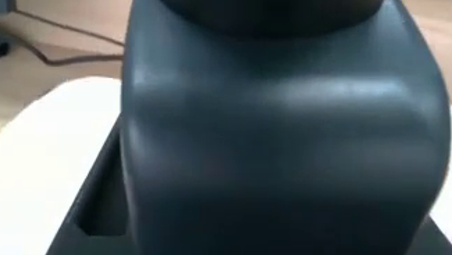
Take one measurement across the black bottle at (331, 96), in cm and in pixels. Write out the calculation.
Actual size ≈ 3.8 cm
Endpoints: (123, 96), (447, 96)
Apparent size = 447 - 123 = 324 px
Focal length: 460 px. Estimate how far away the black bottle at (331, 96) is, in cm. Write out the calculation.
Depth = focal length · actual size / apparent size = 460 · 3.8 / 324 = 5.4 cm
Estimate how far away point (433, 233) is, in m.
0.085
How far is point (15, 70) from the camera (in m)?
0.519
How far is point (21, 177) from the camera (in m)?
0.147
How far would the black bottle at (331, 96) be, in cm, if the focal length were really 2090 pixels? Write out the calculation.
Depth = focal length · actual size / apparent size = 2090 · 3.8 / 324 = 24.5 cm
